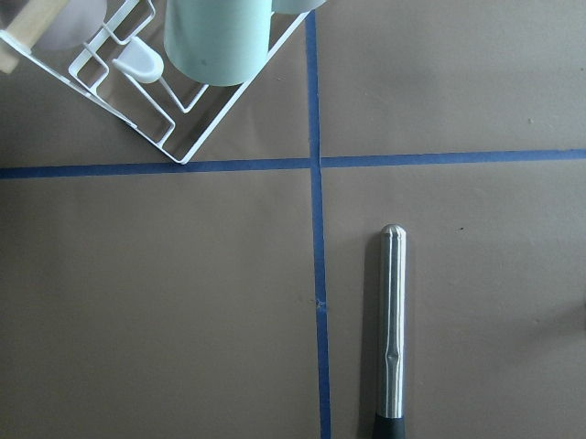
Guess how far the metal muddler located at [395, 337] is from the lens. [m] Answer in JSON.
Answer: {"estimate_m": 0.384}
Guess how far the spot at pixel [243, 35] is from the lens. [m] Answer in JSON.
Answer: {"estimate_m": 0.271}
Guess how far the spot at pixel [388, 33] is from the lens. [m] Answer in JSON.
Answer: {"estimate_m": 0.398}
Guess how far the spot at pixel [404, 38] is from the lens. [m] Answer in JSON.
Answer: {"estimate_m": 0.398}
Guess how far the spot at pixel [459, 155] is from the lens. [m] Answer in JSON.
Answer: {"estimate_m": 0.402}
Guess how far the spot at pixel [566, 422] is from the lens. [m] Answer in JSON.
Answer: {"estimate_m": 0.406}
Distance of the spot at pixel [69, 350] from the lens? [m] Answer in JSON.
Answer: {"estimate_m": 0.390}
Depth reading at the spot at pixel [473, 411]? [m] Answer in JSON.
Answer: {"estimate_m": 0.403}
